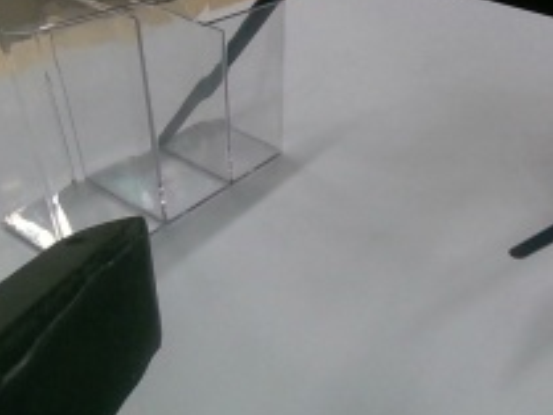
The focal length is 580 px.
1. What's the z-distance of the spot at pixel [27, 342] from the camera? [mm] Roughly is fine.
67 mm, roughly.
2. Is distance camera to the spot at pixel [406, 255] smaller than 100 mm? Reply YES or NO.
NO
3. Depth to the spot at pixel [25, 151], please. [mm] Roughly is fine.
About 220 mm.
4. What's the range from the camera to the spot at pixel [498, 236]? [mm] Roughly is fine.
Roughly 262 mm from the viewpoint.
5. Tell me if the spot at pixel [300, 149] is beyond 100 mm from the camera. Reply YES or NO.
YES
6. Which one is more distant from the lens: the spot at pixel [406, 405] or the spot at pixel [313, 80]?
The spot at pixel [313, 80] is further away.
